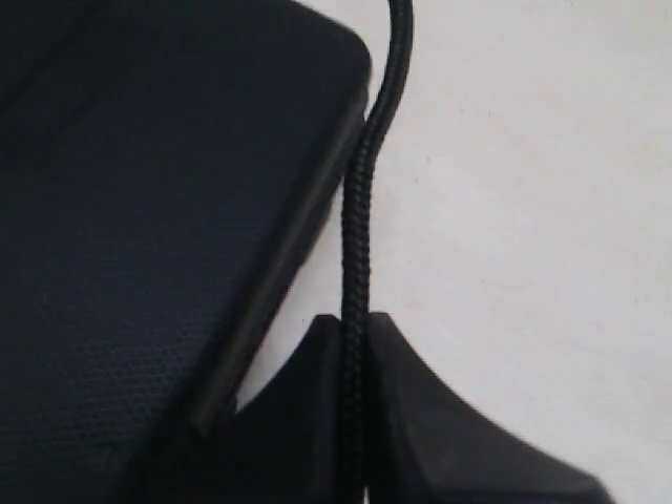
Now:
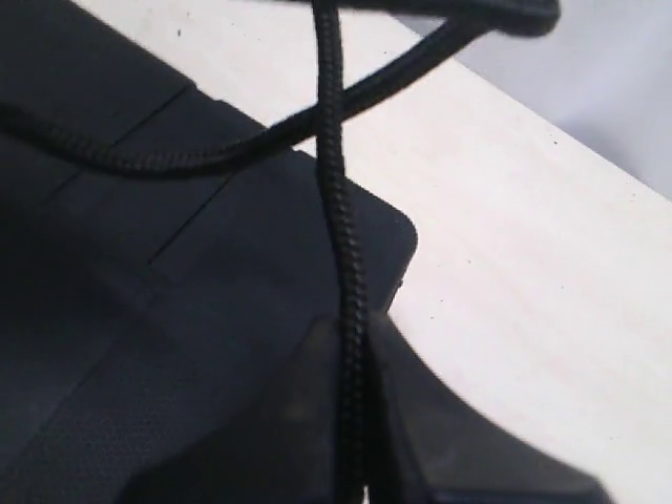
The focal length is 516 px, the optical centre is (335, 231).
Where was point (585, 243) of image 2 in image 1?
[608, 80]
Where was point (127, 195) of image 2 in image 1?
out of view
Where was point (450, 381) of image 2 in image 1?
[442, 251]
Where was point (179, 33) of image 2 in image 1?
out of view
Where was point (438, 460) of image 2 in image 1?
on the gripper
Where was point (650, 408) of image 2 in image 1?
out of view
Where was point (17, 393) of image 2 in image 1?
out of view
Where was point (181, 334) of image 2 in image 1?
[49, 206]
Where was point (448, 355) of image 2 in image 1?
[439, 222]
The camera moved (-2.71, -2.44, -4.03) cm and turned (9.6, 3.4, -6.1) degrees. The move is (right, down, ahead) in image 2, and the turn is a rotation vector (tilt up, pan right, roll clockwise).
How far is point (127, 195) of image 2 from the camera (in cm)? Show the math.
In image 1: out of view, so can't triangulate
Depth ≈ 17.7 cm
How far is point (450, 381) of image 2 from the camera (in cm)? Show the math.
In image 1: (442, 251)
Lens distortion: small
With the camera's turn undone = (442, 251) rotated by (-9.6, -3.4, 6.1) degrees = (405, 348)
Parallax in x = 405 - 450 = -45 px
Pixels from centre = 405 - 335 = 70 px
Depth = (focal length · move right - pixels from centre · move ahead) / parallax = (516 · (-2.71) - 70 · (-4.03)) / (-45) = (-1398.36 - (-282.1)) / (-45) = -1116.26 / (-45) = 24.8 cm
